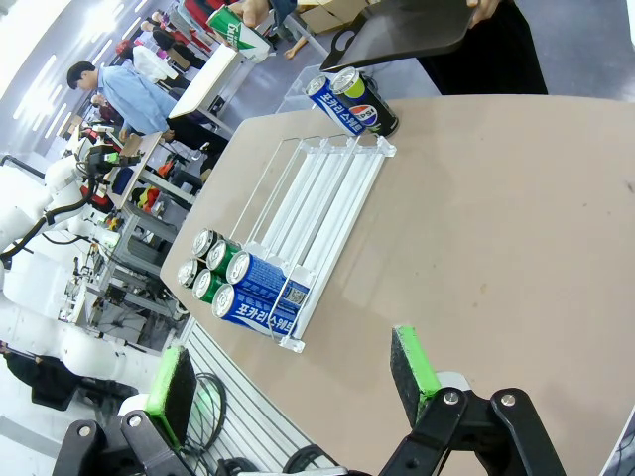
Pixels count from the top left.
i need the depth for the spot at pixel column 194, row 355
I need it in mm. Approx. 1021 mm.
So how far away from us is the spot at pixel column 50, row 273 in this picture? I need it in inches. Approx. 93.4 in.
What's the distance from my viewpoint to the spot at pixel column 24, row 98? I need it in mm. Approx. 3308 mm.
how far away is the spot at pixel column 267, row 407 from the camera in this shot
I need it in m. Approx. 0.748 m.
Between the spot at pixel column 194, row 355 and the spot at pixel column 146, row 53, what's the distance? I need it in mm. Approx. 3872 mm.
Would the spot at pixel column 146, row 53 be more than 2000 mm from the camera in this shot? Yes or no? Yes.
